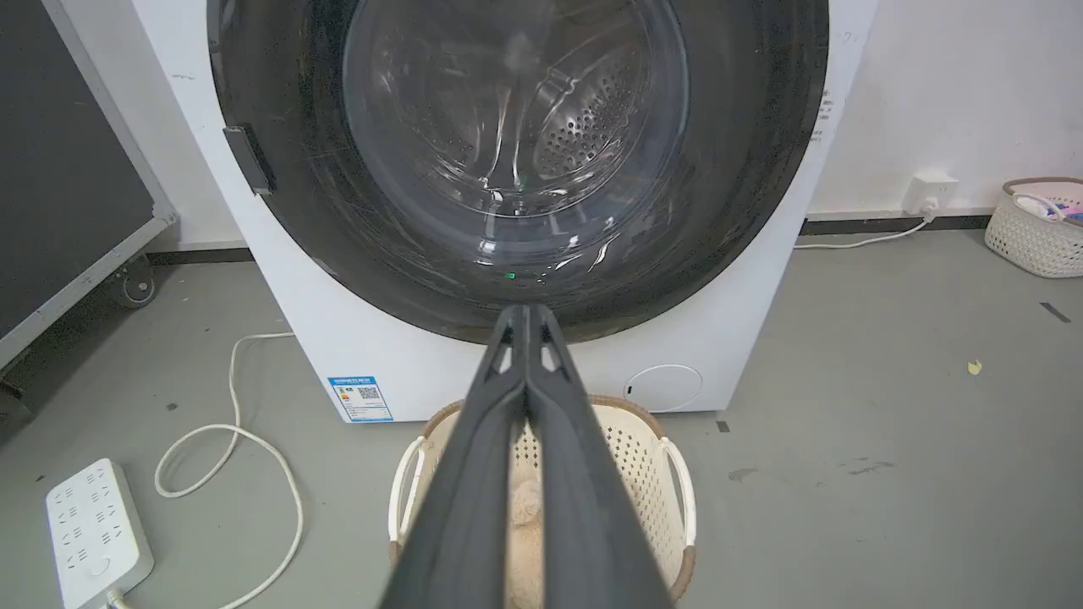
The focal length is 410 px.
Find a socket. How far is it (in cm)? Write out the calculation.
Pixel: (934, 184)
Endpoints: (921, 213), (939, 172)
Size in pixels = √((939 − 921)² + (213 − 172)²) = 45 px
Physical size ≈ 10.3 cm
Depth = focal length × physical size ÷ size in pixels = 410 × 10.3 ÷ 45 = 93.8 cm
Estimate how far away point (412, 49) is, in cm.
35.7
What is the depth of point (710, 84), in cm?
33.5
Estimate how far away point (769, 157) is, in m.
0.350
